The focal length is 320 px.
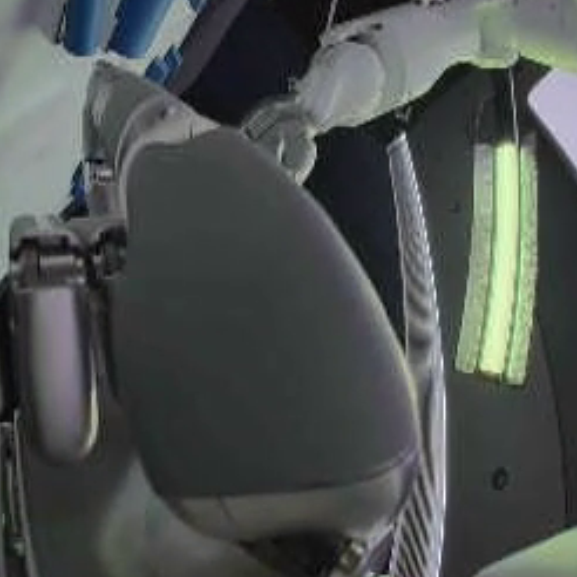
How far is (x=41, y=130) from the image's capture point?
132mm

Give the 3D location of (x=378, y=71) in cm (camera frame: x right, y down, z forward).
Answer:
(14.2, -23.0, 40.7)

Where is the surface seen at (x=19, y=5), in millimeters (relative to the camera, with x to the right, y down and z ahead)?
(-88, -76, 60)

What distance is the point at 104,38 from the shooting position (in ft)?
0.35

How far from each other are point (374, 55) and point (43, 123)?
430mm

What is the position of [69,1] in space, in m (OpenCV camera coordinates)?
(-0.072, -0.079, 0.070)

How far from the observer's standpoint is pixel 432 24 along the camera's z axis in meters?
0.43

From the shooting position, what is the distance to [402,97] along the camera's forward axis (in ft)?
1.44

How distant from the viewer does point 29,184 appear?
0.532 ft

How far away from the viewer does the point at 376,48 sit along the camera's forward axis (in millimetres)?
410

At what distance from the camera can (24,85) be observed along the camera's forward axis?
92 mm

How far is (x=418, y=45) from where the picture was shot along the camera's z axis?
42.3cm

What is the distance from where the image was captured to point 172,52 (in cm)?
25.9
